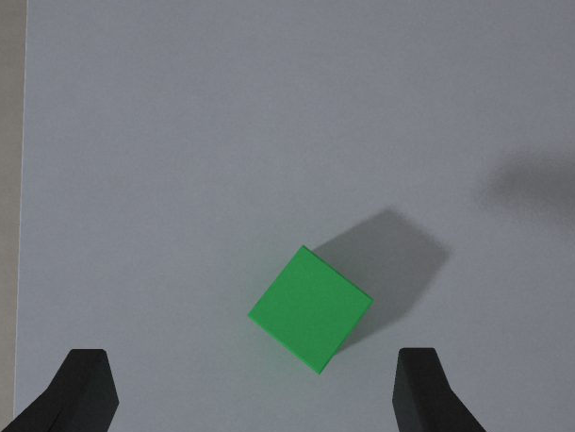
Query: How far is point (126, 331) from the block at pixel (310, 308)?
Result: ~10.6 centimetres
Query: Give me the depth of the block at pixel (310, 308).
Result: ~20.1 centimetres
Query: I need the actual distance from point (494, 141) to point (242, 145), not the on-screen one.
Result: ~14.6 centimetres
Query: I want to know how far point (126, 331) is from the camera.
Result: ~24.1 centimetres
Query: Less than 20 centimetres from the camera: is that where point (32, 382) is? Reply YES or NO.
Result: NO
